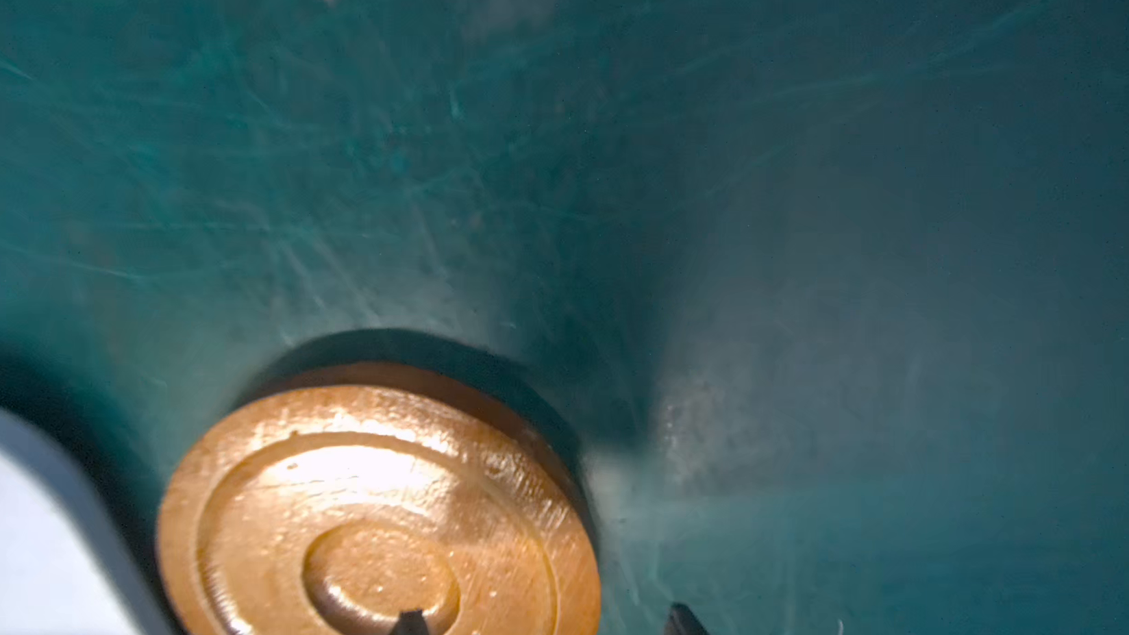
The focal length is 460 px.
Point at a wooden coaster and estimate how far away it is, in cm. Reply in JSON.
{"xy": [361, 501], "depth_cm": 10.6}
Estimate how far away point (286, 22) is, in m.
0.082
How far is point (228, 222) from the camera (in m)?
0.095
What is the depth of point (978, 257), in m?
0.091
